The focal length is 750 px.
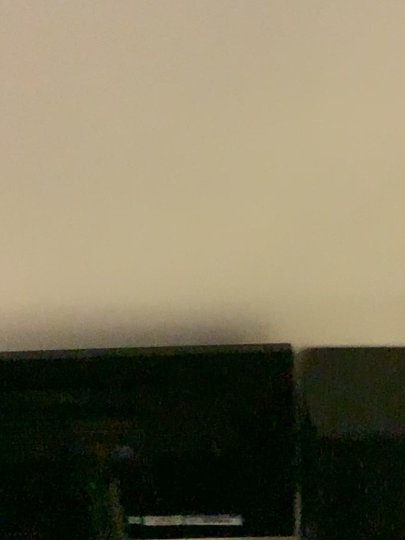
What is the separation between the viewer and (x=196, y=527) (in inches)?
48.6

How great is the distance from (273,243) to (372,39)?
0.32 m

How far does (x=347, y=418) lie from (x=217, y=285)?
0.29 metres

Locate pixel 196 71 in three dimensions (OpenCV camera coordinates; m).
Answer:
(-0.01, -0.27, 0.99)

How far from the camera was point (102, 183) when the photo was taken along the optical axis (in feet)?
3.53

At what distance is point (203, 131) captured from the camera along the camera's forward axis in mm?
1025

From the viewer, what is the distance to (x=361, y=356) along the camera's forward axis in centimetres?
115

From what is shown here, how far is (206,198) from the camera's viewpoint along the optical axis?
1.07 meters

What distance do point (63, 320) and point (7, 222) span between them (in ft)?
0.59

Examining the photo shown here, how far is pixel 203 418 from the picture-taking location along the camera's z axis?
111 cm

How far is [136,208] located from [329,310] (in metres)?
0.33

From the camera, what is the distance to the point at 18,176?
1.08 metres

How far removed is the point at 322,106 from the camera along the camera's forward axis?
99 cm

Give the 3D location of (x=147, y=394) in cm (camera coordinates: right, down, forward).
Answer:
(-8, 18, 111)

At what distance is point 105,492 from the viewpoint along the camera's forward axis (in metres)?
1.17

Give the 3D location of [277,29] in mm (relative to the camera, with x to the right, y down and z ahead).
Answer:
(97, -313, 953)
